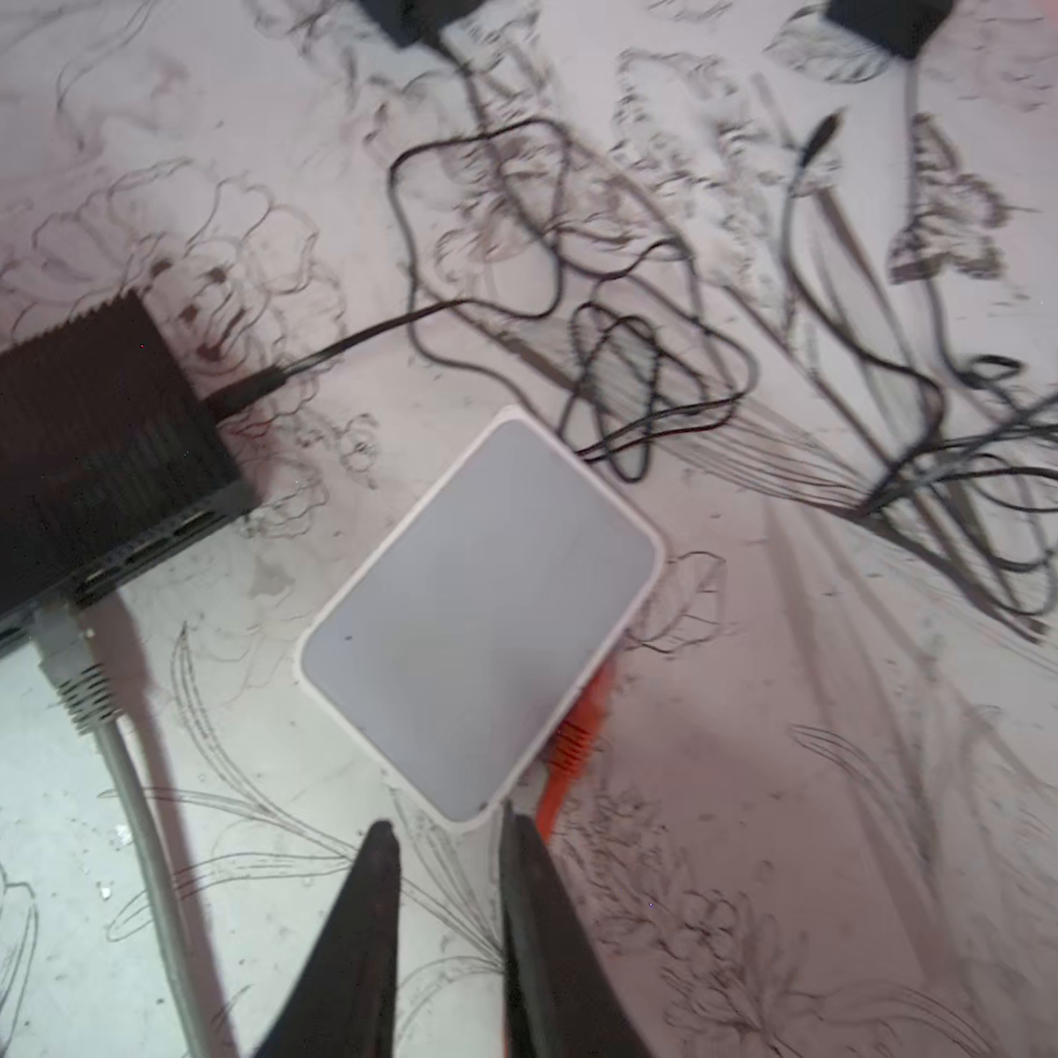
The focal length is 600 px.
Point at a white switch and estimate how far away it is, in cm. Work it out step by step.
Pixel: (479, 605)
Opposite edges: (369, 756), (611, 486)
Span in the image = √((611 - 369)² + (756 - 486)²) = 363 px
Physical span ≈ 10.4 cm
Depth = focal length · physical span / span in the image = 600 · 10.4 / 363 = 17.2 cm
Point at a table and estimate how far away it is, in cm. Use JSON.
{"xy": [809, 733], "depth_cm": 20.2}
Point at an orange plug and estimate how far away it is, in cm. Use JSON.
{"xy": [571, 741], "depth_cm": 18.1}
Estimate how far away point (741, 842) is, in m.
0.19
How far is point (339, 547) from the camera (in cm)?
19.4
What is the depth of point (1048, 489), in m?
0.24
